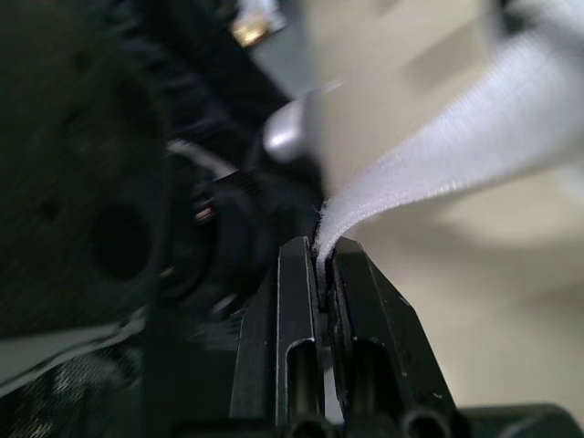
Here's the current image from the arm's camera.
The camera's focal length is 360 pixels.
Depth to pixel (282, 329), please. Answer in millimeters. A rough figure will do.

64 mm

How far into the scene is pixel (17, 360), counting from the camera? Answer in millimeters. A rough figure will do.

109 mm

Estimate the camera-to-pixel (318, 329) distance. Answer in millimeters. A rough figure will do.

64 mm

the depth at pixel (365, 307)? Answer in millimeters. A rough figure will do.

68 mm

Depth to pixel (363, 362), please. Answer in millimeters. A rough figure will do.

62 mm

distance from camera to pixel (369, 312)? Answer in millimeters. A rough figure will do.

67 mm

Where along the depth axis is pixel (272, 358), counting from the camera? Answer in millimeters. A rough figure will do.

60 mm

